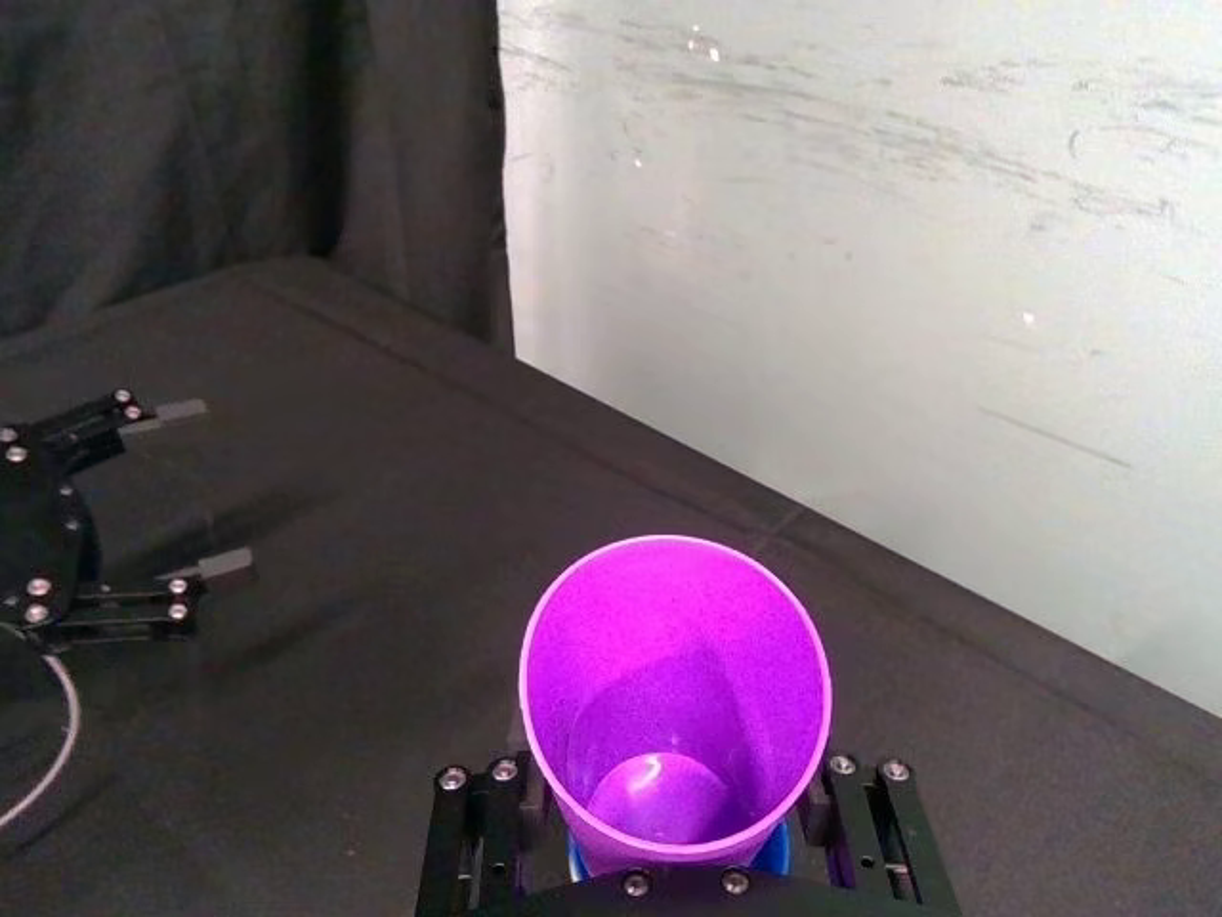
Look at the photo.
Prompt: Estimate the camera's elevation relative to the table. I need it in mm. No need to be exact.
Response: 314

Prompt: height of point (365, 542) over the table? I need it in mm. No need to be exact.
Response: 0

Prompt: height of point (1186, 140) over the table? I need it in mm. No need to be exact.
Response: 183

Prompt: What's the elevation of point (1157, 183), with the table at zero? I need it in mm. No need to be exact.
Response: 156

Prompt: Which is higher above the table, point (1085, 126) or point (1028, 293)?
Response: point (1085, 126)

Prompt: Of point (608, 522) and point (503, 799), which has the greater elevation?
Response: point (503, 799)

